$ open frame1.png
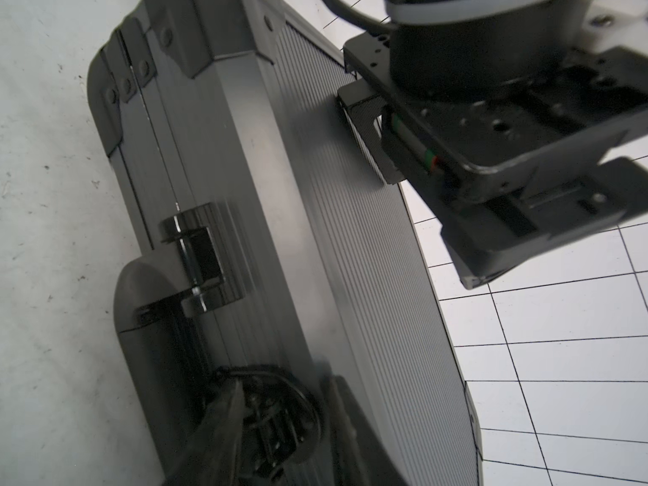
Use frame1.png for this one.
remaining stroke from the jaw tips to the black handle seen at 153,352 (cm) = 1.9
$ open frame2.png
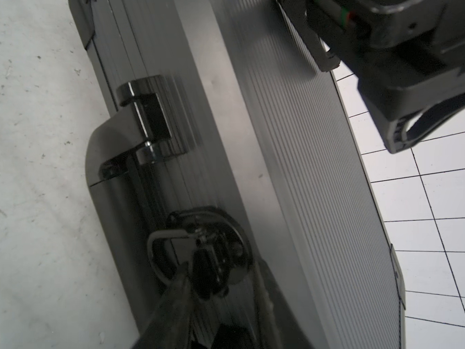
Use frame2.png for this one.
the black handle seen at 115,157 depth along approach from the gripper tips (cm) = 2.8
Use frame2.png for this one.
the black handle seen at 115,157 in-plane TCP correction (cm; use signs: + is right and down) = -5.4, -3.6
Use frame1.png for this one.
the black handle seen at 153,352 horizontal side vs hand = left
